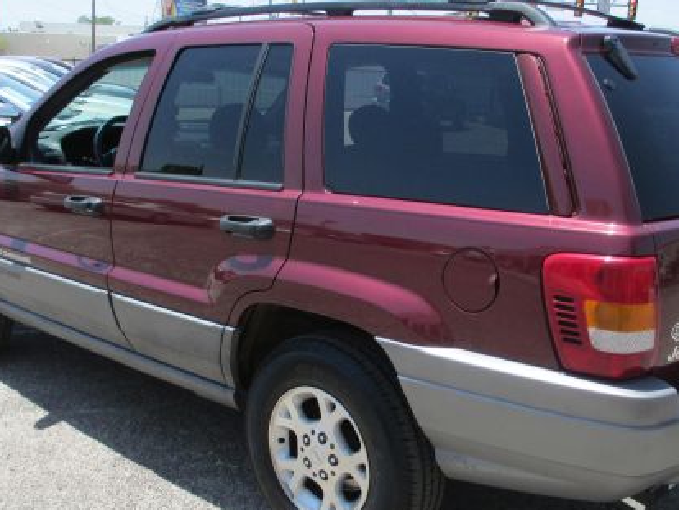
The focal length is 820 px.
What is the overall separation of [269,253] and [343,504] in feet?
3.00

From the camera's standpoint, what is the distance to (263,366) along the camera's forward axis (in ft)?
9.99

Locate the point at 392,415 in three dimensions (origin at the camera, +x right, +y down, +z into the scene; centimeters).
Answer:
(17, 52, 261)

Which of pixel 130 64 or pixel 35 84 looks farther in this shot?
pixel 35 84

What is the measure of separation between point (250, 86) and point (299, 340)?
99cm

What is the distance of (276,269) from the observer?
9.38ft

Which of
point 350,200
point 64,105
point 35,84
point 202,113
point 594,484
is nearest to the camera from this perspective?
point 594,484

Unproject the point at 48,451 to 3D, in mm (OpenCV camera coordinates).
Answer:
(-1319, 894, 3763)

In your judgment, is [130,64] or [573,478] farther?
[130,64]

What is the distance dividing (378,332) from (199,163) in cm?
115

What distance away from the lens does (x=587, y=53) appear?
2393mm

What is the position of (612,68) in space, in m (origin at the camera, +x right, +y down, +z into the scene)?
(0.81, -0.56, 2.44)

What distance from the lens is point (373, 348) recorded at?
272cm

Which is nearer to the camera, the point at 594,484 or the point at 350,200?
the point at 594,484

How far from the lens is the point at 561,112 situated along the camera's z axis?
2312 mm

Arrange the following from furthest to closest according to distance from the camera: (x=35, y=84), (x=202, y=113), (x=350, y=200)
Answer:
(x=35, y=84)
(x=202, y=113)
(x=350, y=200)

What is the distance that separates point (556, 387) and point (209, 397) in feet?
5.23

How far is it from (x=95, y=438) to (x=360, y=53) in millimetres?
2253

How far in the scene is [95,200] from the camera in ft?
12.0

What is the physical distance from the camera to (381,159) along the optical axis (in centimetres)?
269

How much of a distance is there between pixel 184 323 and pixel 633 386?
5.87 feet

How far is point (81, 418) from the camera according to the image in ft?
13.6

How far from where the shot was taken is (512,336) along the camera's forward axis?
2.31m
